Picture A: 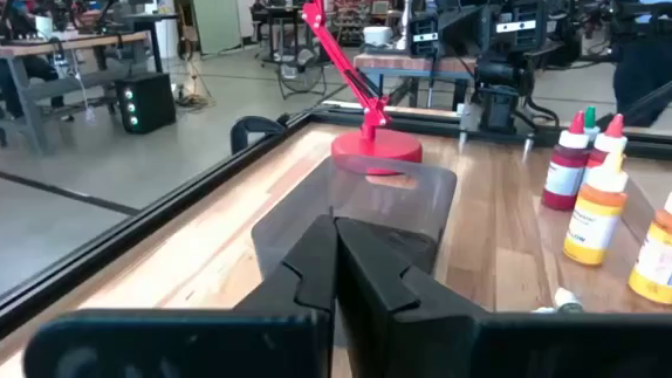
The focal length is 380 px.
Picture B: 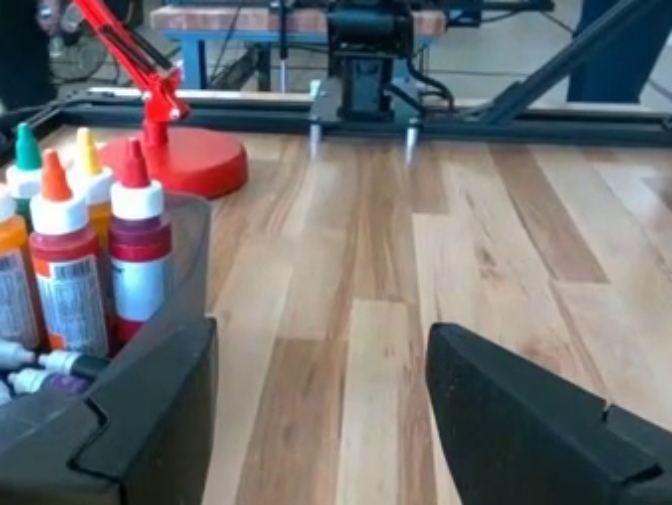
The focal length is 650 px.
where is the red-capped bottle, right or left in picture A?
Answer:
right
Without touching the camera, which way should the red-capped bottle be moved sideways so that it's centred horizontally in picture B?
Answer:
right
